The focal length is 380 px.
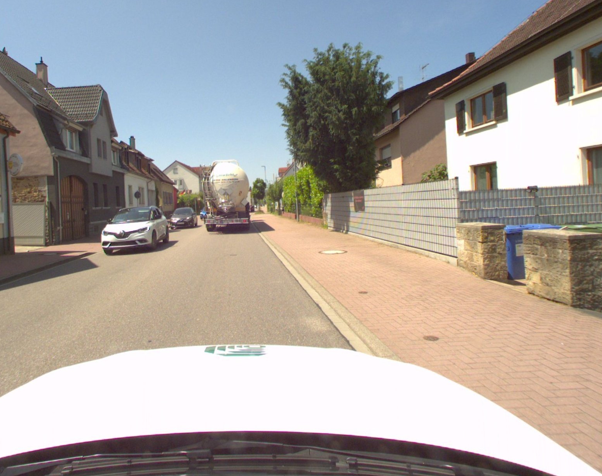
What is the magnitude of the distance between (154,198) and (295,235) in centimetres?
2808

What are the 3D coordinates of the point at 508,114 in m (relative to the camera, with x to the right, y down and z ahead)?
(7.02, -4.29, 14.42)

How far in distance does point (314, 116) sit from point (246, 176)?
599 centimetres

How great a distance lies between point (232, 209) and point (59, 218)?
8.54m

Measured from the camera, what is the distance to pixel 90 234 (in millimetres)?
20479

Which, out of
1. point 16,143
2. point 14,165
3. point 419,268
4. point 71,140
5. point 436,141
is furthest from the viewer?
point 436,141

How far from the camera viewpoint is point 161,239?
45.9 ft

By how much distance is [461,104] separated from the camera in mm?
16852

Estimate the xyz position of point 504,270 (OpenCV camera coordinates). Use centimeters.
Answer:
(361, 55, 789)

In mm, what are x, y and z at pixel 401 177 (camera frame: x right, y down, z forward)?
(5747, -3664, 24024)

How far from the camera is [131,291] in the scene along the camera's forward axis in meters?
6.37

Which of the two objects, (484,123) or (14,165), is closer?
(14,165)

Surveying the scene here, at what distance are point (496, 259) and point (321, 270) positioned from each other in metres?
3.17

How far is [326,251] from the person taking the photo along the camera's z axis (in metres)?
11.1

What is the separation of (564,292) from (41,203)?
1861 cm

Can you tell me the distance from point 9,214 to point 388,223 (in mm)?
13271

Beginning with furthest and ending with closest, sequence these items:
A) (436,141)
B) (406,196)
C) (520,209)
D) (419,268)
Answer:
(436,141) > (406,196) > (520,209) > (419,268)

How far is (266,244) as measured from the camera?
14010 millimetres

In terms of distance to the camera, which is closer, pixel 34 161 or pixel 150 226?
pixel 150 226

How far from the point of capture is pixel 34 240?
51.6 ft

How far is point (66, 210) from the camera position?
17.8 m

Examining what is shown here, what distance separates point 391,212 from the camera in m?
11.8

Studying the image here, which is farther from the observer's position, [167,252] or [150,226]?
[150,226]
